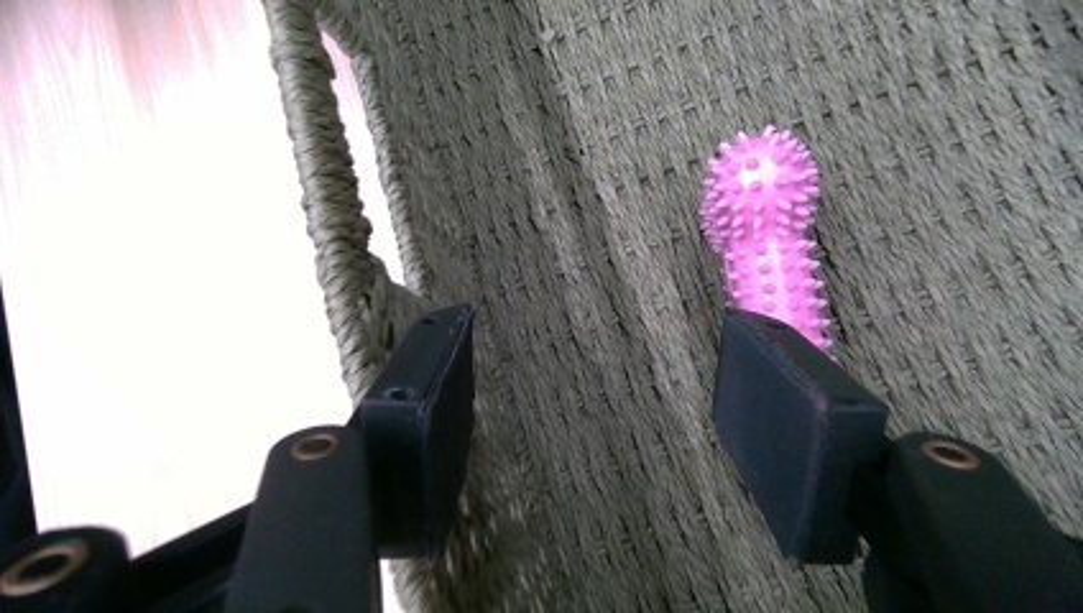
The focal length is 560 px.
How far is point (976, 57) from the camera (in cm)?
20.2
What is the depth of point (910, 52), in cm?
20.7
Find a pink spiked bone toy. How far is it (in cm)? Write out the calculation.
Position in the image: (762, 185)
Opposite edges: (711, 244), (805, 237)
Apparent span = √((805 - 711)² + (244 - 237)²) = 94 px
True span ≈ 2.7 cm
Depth = focal length × true span / apparent span = 560 × 2.7 / 94 = 16.1 cm
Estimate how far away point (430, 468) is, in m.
0.073
